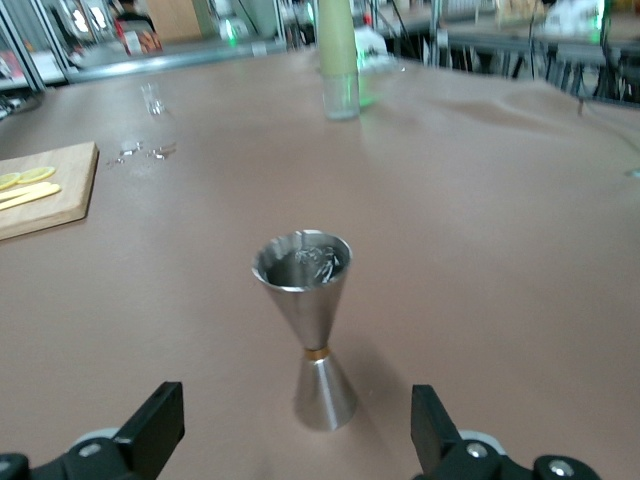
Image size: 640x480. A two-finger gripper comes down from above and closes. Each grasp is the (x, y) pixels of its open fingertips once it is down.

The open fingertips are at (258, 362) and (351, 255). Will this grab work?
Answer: Yes

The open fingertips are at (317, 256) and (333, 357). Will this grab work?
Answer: Yes

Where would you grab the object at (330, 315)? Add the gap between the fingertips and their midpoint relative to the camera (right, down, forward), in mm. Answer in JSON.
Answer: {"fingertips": [[243, 308], [373, 285]], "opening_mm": 71, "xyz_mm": [-8, 28, 208]}

